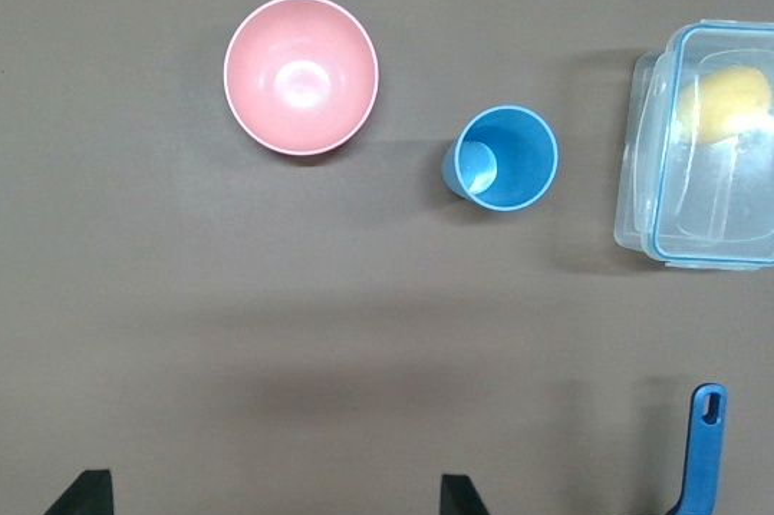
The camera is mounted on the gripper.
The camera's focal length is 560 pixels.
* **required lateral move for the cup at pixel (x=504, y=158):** right
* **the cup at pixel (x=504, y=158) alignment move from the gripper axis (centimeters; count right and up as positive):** (19.1, 13.5)
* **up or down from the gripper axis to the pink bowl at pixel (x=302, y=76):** up
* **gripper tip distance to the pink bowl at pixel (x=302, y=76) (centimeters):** 43.9
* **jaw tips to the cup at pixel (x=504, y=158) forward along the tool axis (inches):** 14.9
